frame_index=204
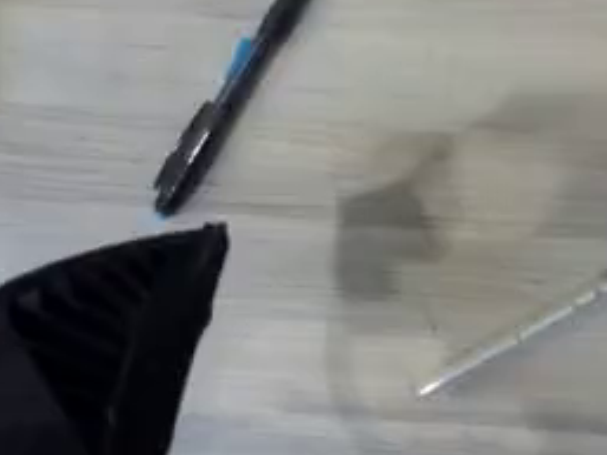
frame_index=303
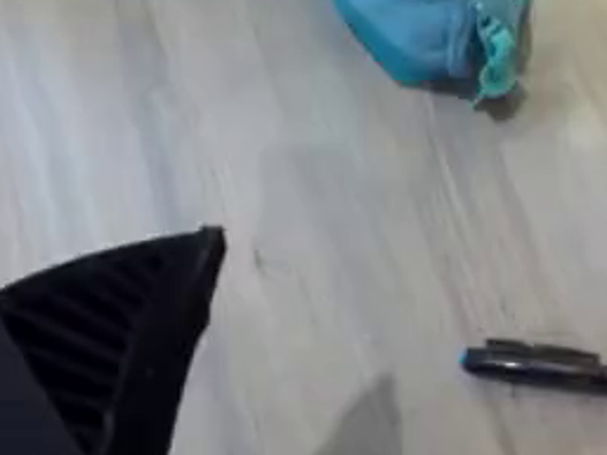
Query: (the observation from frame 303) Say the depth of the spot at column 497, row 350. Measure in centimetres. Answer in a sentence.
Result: The spot at column 497, row 350 is at a depth of 35.5 cm.
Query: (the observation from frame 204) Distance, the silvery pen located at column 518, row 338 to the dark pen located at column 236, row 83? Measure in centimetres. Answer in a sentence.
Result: The straight-line distance between the silvery pen located at column 518, row 338 and the dark pen located at column 236, row 83 is 17.3 cm.
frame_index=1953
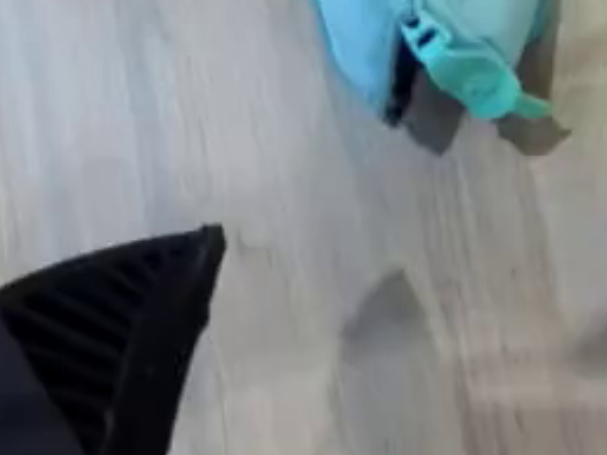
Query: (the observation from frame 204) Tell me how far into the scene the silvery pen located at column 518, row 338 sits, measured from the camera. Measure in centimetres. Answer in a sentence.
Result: The depth of the silvery pen located at column 518, row 338 is 38.9 cm.
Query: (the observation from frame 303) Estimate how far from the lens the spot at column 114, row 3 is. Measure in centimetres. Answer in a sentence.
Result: The distance from the camera to the spot at column 114, row 3 comes out to 45.1 cm.
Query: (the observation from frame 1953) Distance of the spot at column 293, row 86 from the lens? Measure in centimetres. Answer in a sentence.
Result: The estimated depth of the spot at column 293, row 86 from the camera is 34.5 cm.
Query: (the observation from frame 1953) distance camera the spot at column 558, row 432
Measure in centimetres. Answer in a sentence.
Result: The depth of the spot at column 558, row 432 is 30.2 cm.
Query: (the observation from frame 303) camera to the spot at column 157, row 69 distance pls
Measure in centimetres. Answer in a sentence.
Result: The range from the camera to the spot at column 157, row 69 is 43.6 cm.
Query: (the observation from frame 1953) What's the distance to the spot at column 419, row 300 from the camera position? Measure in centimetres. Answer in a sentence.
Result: The spot at column 419, row 300 sits 32.3 cm from the camera.
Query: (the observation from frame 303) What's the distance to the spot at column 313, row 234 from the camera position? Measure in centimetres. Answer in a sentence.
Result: In camera coordinates, the spot at column 313, row 234 has a depth of 39.6 cm.
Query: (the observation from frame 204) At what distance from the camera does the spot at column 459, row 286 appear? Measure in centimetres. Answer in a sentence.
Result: The distance from the camera to the spot at column 459, row 286 is 39.4 cm.
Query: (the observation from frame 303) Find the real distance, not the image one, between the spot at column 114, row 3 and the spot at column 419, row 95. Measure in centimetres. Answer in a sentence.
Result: Measured point to point, the spot at column 114, row 3 and the spot at column 419, row 95 are 16.7 cm apart.
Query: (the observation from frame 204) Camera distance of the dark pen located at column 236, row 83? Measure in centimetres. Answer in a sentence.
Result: The distance from the camera to the dark pen located at column 236, row 83 is 39.8 cm.
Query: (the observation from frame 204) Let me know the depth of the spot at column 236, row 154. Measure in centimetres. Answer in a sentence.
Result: The spot at column 236, row 154 sits 40.7 cm from the camera.
